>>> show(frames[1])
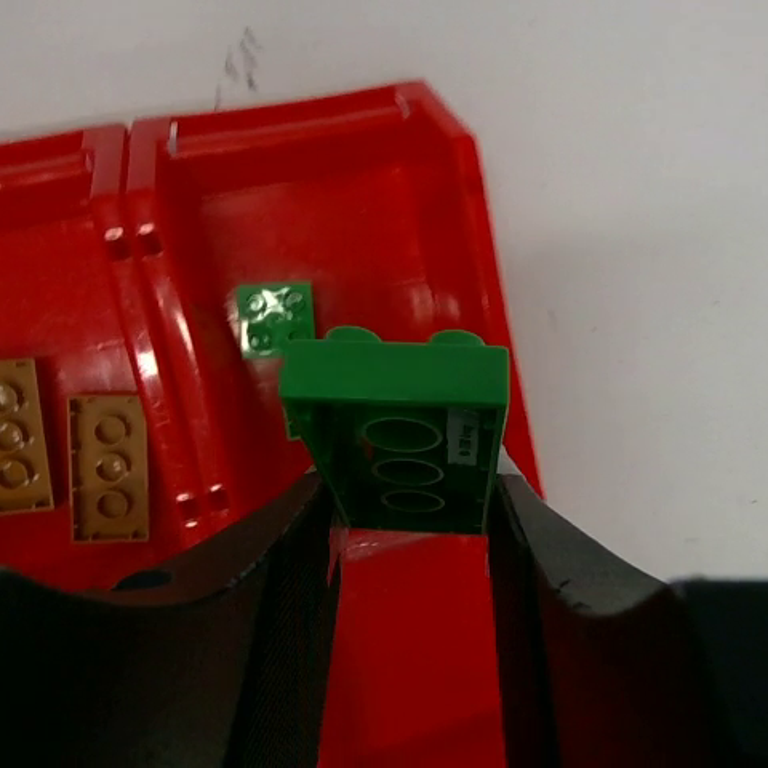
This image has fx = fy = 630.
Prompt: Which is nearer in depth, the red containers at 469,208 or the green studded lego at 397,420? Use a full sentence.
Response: Between the green studded lego at 397,420 and the red containers at 469,208, the nearer to the camera turns out to be the green studded lego.

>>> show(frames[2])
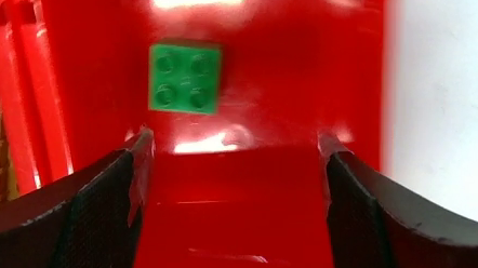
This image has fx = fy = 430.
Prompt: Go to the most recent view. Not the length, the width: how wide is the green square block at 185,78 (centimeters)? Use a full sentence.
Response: Width-wise, the green square block at 185,78 comes in at 3.3 cm.

